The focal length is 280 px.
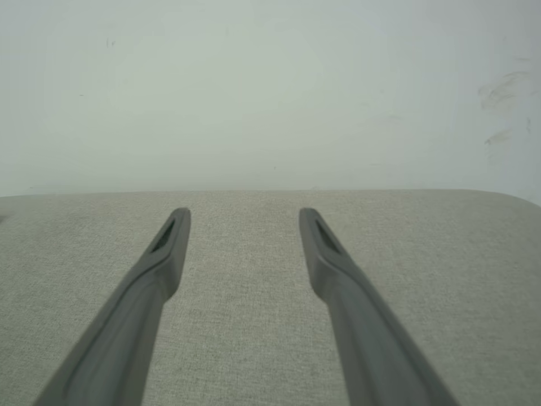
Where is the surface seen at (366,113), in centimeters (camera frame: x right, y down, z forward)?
(18.8, -18.0, 56.5)

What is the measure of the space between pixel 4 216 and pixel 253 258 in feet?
1.524

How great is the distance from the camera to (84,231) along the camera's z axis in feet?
1.214

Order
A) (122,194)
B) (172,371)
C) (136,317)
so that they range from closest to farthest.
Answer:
(136,317)
(172,371)
(122,194)

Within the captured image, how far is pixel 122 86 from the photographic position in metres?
0.552

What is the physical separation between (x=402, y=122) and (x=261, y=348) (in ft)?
1.702

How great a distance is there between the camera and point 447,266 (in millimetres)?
301

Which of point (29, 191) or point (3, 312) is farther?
point (29, 191)

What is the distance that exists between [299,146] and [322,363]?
461 mm

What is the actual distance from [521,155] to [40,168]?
1.131 metres

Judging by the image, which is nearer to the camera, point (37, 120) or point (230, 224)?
point (230, 224)

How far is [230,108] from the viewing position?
1.865 ft

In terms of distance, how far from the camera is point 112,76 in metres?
0.542

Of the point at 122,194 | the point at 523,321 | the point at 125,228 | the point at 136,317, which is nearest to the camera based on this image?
the point at 136,317

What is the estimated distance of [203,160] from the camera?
0.631m

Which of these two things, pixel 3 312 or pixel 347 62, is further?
pixel 347 62

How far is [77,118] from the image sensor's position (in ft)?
1.938

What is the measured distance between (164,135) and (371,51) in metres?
0.450

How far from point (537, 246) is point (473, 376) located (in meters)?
0.213

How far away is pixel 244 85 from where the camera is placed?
545 mm

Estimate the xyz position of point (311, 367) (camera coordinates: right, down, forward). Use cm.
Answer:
(3.1, 12.5, 21.3)

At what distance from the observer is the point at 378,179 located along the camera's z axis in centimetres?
63.6

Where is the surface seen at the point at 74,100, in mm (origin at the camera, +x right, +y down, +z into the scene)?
(-445, -233, 569)
